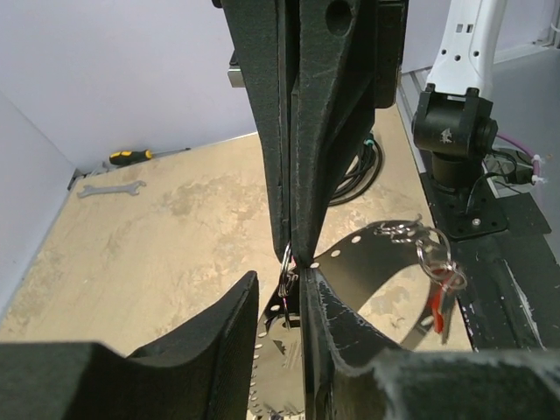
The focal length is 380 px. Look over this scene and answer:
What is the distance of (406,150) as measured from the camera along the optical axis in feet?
1.928

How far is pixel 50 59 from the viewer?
0.721 metres

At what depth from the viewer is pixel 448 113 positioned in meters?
0.399

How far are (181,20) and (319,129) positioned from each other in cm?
63.8

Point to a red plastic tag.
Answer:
(437, 306)

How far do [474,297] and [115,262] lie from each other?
1.805ft

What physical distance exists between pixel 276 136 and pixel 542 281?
0.402 m

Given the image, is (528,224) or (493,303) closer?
(493,303)

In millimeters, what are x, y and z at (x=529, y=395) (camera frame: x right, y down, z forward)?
(21, 16, 30)

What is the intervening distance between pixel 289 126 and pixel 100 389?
0.332ft

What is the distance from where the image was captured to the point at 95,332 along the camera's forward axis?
56.2 cm

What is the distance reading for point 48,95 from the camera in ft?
2.562

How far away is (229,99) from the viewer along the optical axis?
2.519 ft

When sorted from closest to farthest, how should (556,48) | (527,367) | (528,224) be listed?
(527,367) → (528,224) → (556,48)

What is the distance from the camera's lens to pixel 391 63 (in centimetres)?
14.7

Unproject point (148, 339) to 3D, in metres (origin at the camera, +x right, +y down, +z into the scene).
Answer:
(-0.179, 0.177, 0.522)

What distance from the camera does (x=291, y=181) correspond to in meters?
0.127

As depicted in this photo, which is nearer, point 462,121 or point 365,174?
point 462,121
